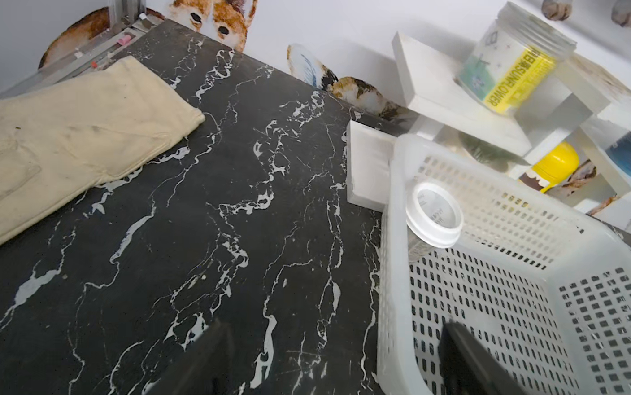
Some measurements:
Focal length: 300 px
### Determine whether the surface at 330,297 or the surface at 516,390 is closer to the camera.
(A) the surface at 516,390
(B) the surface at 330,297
(A) the surface at 516,390

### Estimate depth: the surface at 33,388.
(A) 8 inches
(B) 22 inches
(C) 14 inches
(A) 8 inches

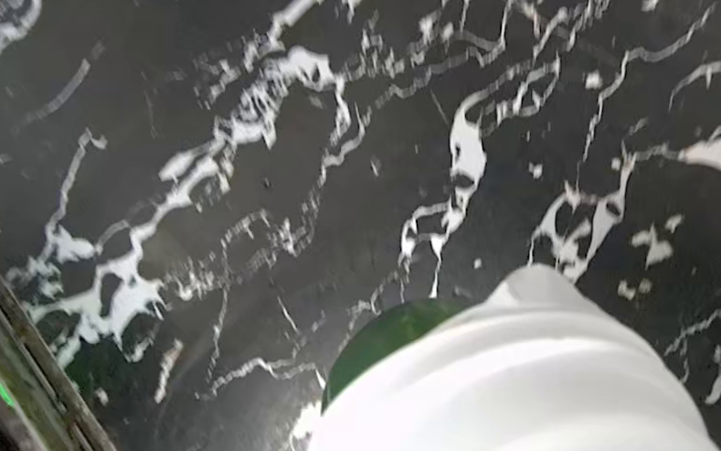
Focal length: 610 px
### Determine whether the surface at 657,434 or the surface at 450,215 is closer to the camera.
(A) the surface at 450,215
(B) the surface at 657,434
(B) the surface at 657,434

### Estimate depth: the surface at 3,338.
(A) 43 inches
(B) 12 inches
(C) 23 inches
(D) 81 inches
(B) 12 inches

